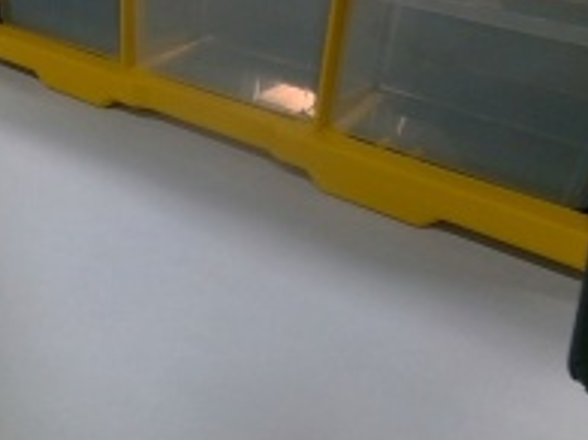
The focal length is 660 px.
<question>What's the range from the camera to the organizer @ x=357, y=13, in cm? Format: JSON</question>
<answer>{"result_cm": 28.4}</answer>
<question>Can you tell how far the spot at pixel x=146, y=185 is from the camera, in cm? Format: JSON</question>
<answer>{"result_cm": 30.3}</answer>
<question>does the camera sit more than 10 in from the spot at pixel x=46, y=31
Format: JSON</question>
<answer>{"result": true}</answer>
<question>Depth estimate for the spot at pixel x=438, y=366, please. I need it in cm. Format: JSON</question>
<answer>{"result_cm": 23.0}</answer>
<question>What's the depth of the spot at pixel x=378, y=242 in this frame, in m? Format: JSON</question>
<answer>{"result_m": 0.287}</answer>
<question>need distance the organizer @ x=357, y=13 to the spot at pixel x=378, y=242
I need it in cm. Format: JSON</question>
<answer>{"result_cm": 9.8}</answer>
